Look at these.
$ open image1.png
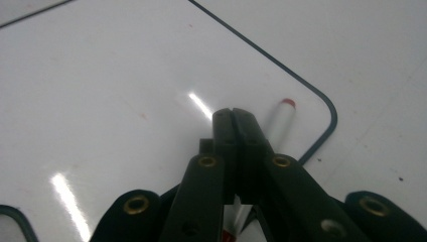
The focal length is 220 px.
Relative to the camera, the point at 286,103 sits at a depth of 132 millimeters.
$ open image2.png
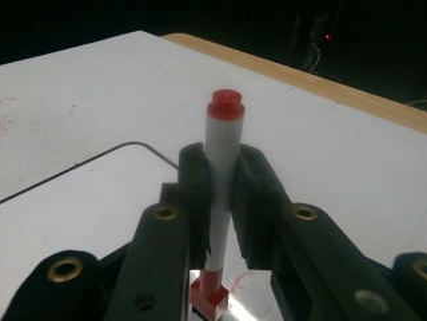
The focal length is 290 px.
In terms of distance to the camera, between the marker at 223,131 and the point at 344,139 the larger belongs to the point at 344,139.
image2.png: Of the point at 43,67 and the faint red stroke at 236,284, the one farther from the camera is the point at 43,67.
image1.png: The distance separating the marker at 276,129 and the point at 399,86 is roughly 99 millimeters.
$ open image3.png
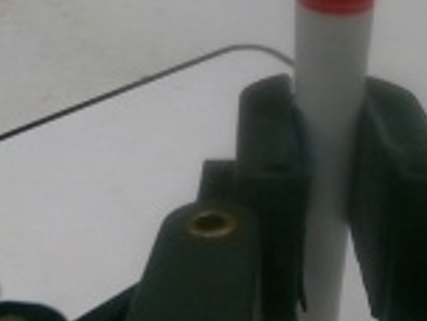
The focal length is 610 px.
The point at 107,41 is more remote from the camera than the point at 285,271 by 231 millimeters.
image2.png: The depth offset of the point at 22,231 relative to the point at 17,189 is -35 millimeters.
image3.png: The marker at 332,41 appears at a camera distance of 83 millimeters.
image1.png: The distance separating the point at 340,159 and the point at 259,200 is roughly 70 millimeters.
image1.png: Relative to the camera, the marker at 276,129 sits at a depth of 122 millimeters.
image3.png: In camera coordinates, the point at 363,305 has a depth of 182 millimeters.
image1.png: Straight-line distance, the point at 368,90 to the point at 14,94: 221 millimeters.
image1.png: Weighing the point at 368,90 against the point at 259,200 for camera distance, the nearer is the point at 259,200.
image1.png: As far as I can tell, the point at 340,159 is 120 millimeters from the camera.
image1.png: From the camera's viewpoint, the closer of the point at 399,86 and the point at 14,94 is the point at 14,94.
